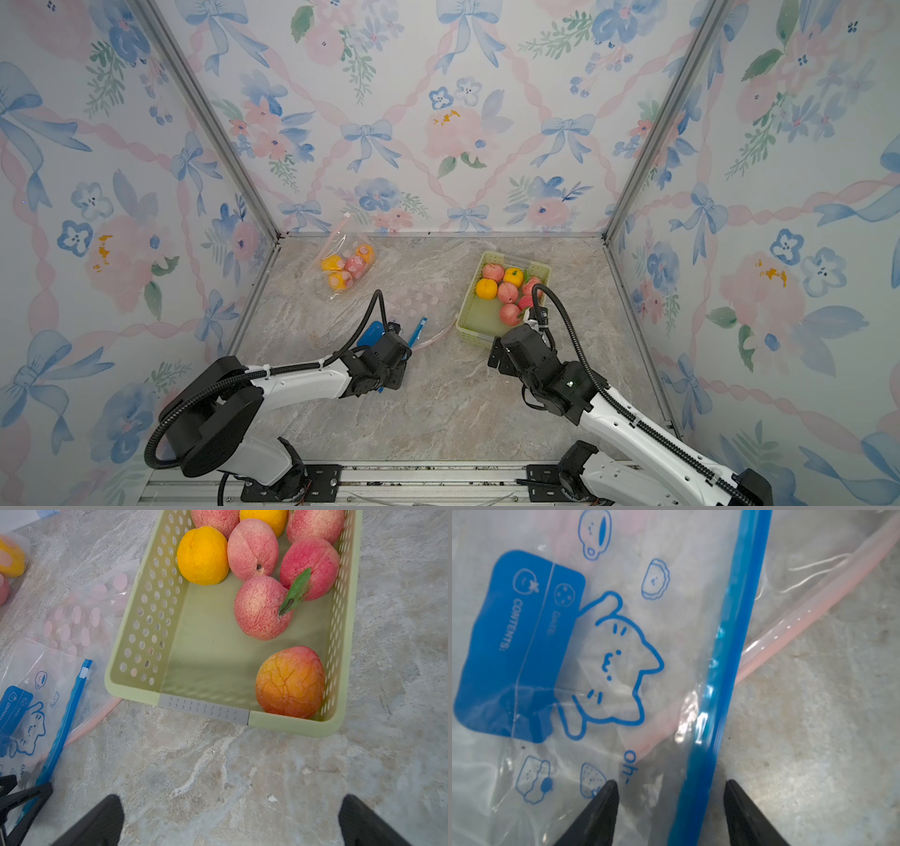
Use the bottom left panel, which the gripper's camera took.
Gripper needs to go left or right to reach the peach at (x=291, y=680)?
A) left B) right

B

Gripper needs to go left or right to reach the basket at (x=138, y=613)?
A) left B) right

A

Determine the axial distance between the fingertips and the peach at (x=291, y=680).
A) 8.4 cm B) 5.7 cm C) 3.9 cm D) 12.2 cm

D

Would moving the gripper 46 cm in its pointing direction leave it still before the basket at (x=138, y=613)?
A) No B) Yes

A

